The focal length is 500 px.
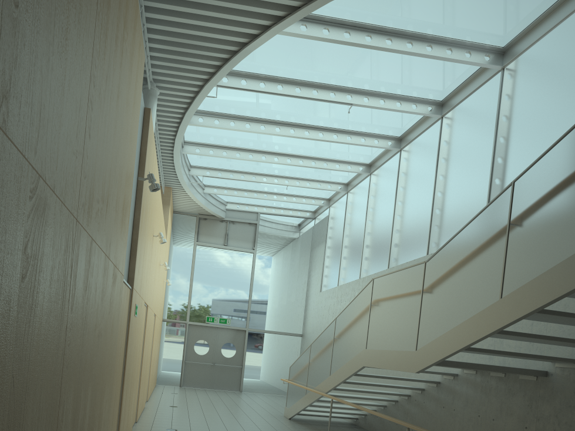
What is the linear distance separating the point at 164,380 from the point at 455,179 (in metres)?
11.2

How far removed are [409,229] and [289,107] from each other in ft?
10.5

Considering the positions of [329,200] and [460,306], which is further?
[329,200]

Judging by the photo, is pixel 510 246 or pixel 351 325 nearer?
pixel 510 246

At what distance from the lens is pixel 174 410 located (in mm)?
10019

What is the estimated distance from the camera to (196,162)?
1349cm

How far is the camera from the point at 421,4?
23.6 ft

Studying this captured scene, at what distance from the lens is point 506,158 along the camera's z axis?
7.43 m

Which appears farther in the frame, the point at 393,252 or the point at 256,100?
the point at 393,252

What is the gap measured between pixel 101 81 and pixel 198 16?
394 centimetres

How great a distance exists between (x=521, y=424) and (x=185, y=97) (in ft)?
22.8

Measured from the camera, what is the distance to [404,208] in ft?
34.5

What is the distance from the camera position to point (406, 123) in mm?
10641

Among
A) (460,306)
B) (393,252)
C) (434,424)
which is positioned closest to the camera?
(460,306)

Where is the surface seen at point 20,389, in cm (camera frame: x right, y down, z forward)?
(-101, 63, 178)

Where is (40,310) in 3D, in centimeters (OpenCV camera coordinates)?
(-101, 38, 202)

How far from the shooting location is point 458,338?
4.59m

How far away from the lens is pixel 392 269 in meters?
10.4

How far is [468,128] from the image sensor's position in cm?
868

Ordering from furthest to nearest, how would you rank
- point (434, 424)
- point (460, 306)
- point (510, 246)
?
point (434, 424) > point (460, 306) > point (510, 246)

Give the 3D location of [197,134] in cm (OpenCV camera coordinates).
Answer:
(-194, -165, 1169)

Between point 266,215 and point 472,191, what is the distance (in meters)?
10.1

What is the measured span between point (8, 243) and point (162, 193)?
41.2 ft
